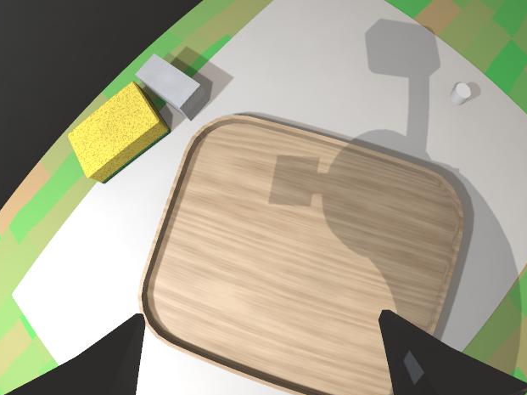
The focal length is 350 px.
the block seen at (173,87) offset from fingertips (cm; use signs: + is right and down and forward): -7, -2, 28
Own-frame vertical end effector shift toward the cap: up
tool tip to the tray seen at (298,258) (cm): 22
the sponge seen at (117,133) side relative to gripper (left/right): left
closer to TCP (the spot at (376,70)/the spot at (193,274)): spot at (193,274)
